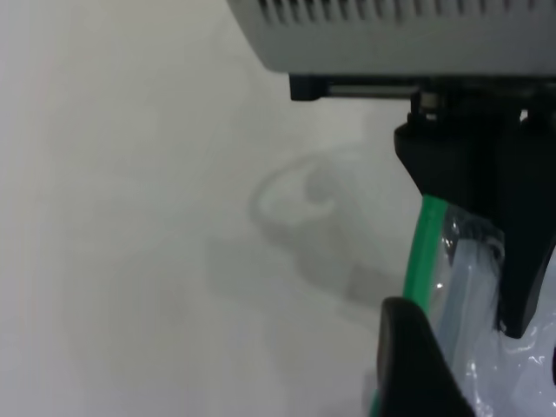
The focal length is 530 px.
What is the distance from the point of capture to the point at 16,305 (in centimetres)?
29.6

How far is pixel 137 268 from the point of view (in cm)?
29.5

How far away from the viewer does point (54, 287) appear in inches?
11.70

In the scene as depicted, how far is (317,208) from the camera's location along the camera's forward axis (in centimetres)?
29.1

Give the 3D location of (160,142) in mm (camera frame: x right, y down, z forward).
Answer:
(-76, -45, 330)

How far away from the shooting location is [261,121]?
323 mm

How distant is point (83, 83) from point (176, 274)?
0.161 m

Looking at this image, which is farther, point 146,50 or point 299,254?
point 146,50

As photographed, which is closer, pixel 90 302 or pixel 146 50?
pixel 90 302

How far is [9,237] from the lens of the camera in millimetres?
317

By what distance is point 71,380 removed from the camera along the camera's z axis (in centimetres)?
27.2

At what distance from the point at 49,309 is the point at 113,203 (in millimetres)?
68

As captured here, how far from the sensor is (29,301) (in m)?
0.296

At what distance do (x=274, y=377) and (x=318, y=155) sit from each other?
12.5 centimetres

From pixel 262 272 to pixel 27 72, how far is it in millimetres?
233

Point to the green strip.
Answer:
[424, 252]

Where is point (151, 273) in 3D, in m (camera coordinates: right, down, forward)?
(-0.072, 0.032, 0.292)
